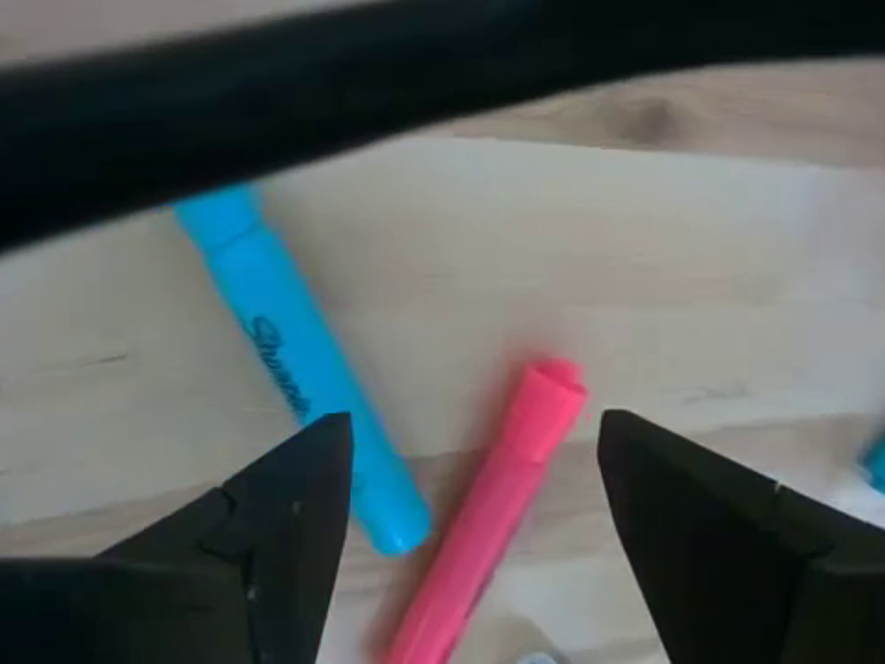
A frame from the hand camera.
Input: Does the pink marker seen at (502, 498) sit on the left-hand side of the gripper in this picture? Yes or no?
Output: No.
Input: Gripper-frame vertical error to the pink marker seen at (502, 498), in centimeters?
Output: Down: 4.5cm.
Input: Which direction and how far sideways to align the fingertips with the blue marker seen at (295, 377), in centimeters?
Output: Left: 4.1cm.
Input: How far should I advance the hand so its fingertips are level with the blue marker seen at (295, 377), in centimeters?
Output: ~3.0cm.
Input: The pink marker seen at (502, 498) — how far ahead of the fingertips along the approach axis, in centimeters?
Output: ~4.6cm.
